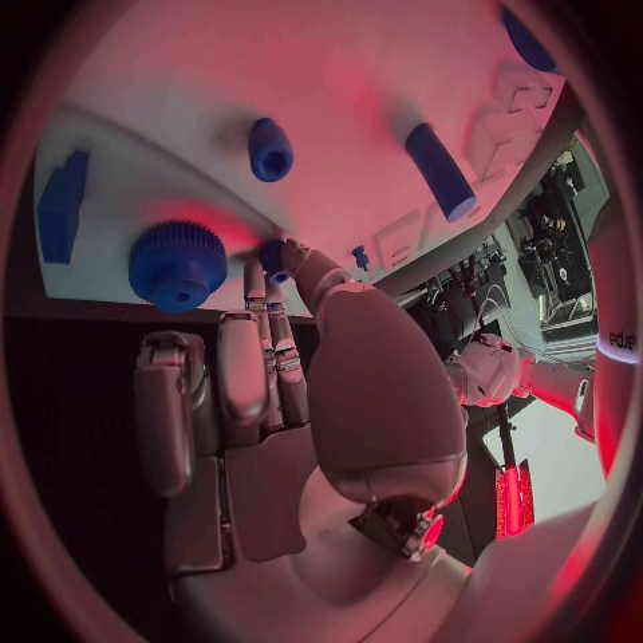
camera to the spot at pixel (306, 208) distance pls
9.2 cm

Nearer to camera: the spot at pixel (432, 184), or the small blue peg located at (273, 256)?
the spot at pixel (432, 184)

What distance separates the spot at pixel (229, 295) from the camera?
15.5 cm

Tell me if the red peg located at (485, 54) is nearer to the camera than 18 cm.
red peg not found

